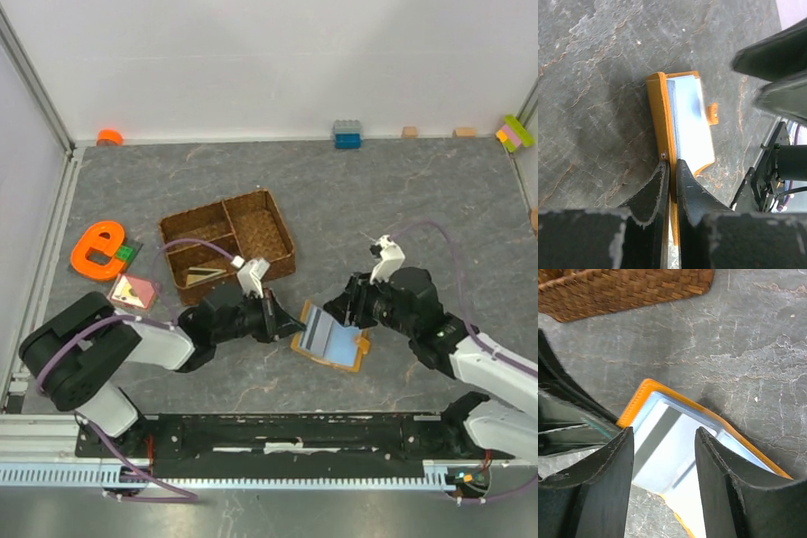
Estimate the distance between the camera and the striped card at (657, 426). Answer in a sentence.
In this image, the depth of the striped card at (657, 426) is roughly 198 millimeters.
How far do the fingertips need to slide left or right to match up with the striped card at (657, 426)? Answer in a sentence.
The left-right offset of the striped card at (657, 426) with respect to the end effector is 6 millimeters to the left.
